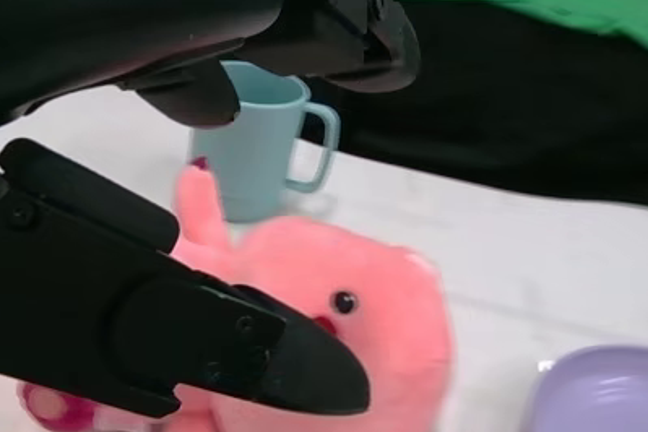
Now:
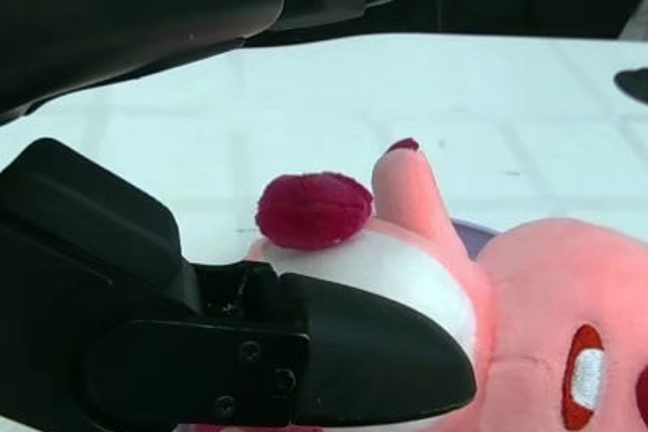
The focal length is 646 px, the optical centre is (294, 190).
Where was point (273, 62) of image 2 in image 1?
[537, 209]
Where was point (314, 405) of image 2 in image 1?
on the gripper
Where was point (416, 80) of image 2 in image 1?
out of view
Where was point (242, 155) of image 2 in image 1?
[522, 277]
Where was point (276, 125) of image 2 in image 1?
[546, 260]
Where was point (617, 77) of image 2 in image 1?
out of view
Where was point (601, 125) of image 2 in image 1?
out of view
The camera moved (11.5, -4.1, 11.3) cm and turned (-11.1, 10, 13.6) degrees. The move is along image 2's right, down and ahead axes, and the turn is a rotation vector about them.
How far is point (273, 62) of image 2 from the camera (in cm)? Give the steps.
Match in image 1: (537, 209)
Lens distortion: small
With the camera's turn undone = (537, 209) rotated by (11.1, -10, -13.6) degrees = (402, 42)
Disparity in x = 402 − 273 = 129 px
Pixels from centre = 402 − 294 = 108 px
Depth = (focal length × move right − pixels from centre × move ahead) / disparity = (646 × 11.5 − 108 × 11.3) / 129 = (7429 − 1220.4) / 129 = 6208.6 / 129 = 48.1 cm
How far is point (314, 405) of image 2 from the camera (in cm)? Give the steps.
Match in image 1: it moves with the camera, so can't triangulate
Depth by eye ≈ 9.8 cm
